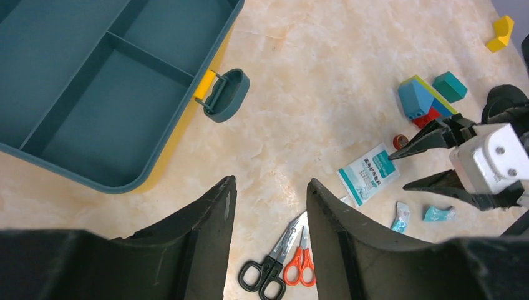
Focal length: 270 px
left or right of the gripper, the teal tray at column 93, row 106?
For the teal tray at column 93, row 106, it's left.

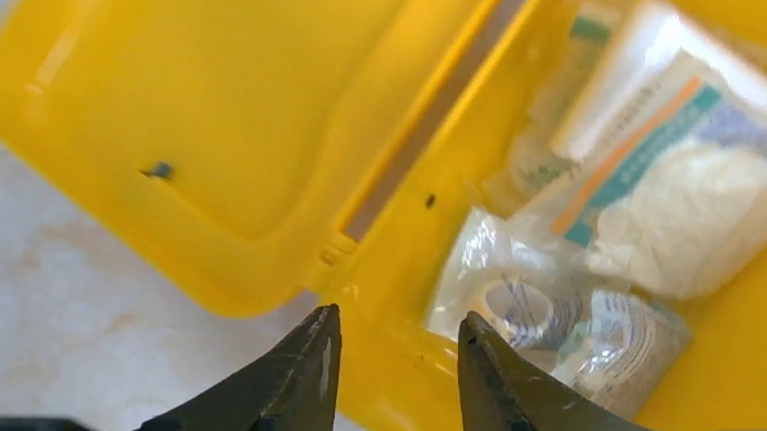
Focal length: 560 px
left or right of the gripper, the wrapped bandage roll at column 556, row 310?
For the wrapped bandage roll at column 556, row 310, it's right.

